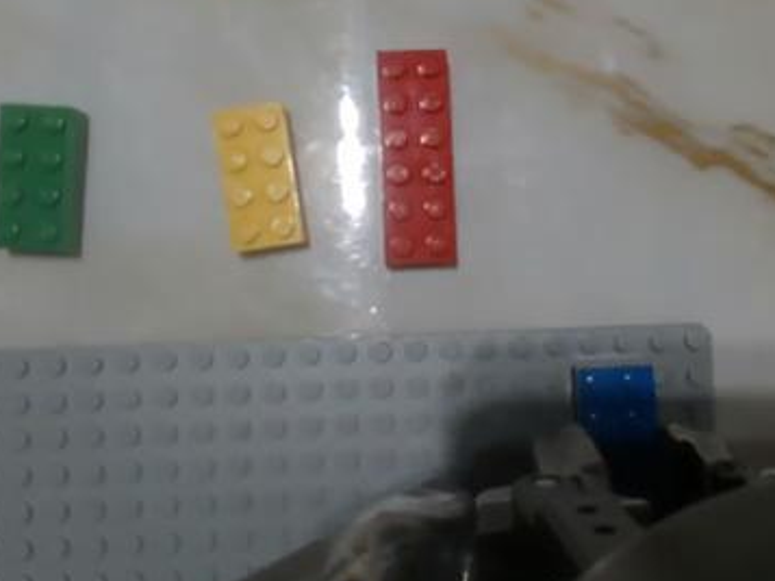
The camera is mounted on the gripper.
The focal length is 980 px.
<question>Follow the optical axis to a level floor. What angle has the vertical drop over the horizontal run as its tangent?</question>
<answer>88 deg</answer>
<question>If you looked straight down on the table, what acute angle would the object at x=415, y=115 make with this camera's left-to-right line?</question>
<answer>88 deg</answer>
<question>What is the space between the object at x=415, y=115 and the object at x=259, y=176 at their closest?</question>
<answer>0.7 in</answer>
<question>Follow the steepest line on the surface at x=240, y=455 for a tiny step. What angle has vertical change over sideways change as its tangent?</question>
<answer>1 deg</answer>
